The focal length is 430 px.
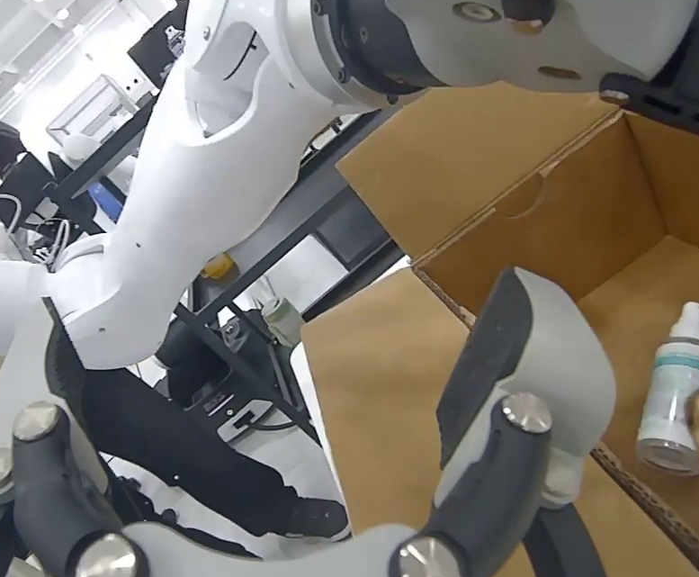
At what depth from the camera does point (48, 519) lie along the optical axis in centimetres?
6.2

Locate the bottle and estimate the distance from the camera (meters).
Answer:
(677, 392), 0.329 meters

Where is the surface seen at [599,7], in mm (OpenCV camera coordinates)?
(59, -65, 101)

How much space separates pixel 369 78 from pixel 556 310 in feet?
0.389

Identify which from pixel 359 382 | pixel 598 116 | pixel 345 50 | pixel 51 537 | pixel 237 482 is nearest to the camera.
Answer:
pixel 51 537

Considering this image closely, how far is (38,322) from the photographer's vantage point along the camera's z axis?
3.74 inches

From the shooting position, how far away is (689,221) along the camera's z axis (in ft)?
1.365

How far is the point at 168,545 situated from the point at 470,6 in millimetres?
131

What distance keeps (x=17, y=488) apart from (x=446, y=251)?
39.6 centimetres

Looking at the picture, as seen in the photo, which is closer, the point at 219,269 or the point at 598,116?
the point at 598,116

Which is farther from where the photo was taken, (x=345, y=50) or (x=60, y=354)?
(x=345, y=50)

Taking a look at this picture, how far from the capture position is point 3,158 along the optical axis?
1315 mm

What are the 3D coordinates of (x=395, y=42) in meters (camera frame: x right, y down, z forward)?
(0.016, -0.082, 0.143)

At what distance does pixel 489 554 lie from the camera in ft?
0.218

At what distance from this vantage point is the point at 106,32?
4592 millimetres

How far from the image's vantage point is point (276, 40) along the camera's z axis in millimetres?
170

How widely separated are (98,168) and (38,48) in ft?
19.077

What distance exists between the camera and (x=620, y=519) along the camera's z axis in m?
0.198
